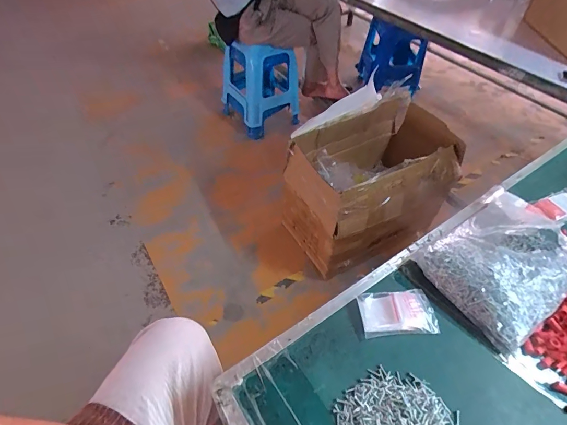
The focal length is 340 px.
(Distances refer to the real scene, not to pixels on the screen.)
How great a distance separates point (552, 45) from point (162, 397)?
1783 mm

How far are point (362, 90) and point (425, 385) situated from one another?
1.22 m

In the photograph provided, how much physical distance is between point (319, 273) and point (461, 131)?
1503 mm

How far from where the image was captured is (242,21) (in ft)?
5.50

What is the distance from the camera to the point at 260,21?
1.67 metres

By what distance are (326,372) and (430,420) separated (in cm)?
14.3

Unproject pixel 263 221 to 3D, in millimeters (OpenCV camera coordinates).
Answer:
(-90, 39, 1536)

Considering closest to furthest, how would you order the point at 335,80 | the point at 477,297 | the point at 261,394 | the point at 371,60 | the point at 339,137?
the point at 261,394 < the point at 477,297 < the point at 339,137 < the point at 335,80 < the point at 371,60

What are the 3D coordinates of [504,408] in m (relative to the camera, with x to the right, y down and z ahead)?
(0.299, 0.265, 0.463)

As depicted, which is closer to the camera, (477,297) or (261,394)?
(261,394)

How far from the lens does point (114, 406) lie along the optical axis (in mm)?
483

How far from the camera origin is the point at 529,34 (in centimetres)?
147.6

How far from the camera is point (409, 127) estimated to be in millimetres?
1512

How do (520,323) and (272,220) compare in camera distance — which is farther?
(272,220)

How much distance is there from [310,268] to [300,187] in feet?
1.15

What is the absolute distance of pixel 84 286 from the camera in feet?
4.67

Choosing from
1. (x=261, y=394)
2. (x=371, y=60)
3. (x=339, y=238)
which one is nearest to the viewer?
(x=261, y=394)

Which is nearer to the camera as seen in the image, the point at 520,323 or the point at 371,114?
the point at 520,323

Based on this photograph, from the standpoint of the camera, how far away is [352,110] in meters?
1.43

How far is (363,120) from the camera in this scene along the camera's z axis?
1.48m

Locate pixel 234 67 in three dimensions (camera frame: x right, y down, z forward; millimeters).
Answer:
(-278, -816, 1932)

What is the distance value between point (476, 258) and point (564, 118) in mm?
2346

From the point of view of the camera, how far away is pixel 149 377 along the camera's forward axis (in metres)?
0.52
